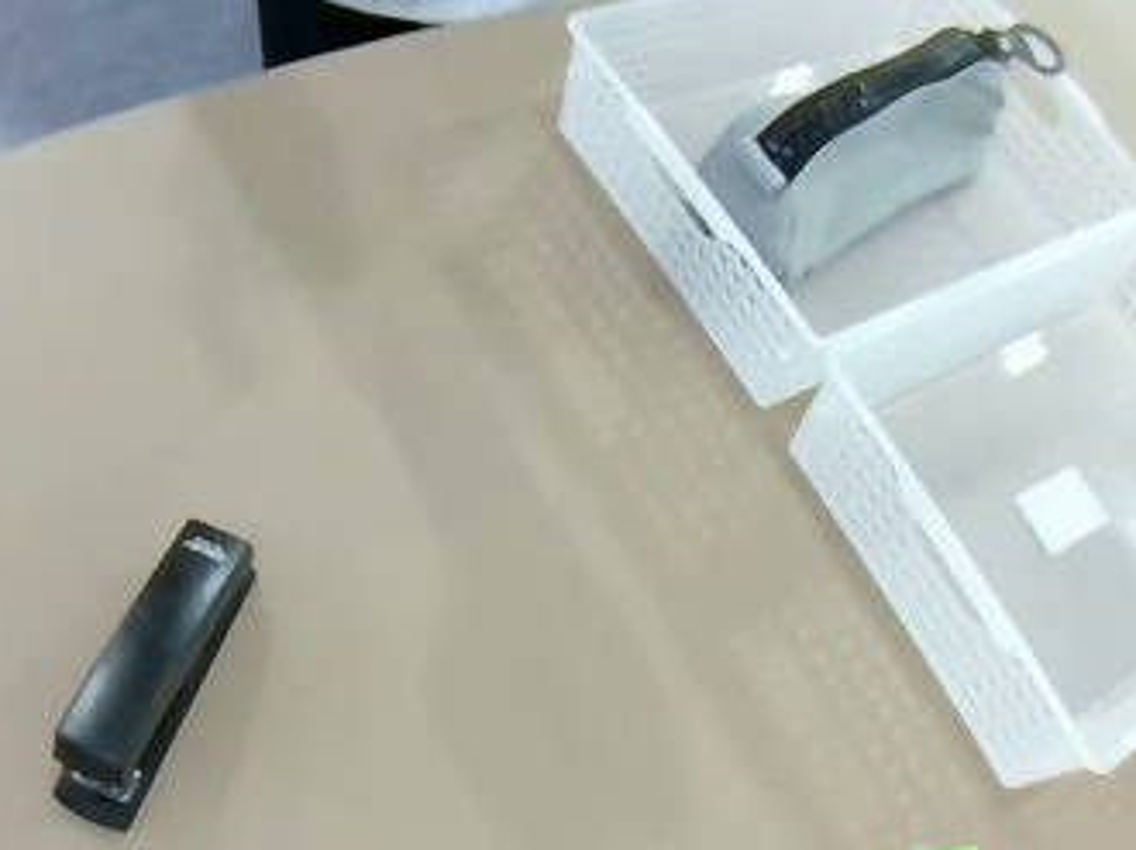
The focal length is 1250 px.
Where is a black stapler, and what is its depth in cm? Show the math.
Pixel: (156, 676)
Endpoints: (76, 811), (218, 532)
Apparent size = √((218 − 76)² + (811 − 532)²) = 313 px
Physical size ≈ 11.9 cm
Depth = focal length × physical size ÷ apparent size = 1250 × 11.9 ÷ 313 = 47.5 cm
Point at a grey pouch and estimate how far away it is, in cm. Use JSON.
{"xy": [876, 149], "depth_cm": 59.9}
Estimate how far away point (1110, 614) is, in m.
0.571
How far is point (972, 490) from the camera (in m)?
0.585
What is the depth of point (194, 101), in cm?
61.1
